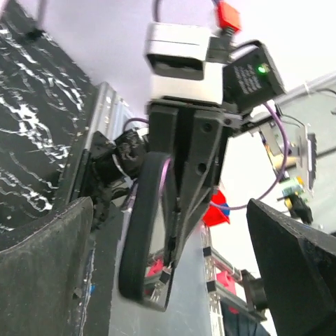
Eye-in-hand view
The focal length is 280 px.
> Side of the phone at pixel [144, 224] with respect to the end effector: left or right?
[A] right
[B] left
B
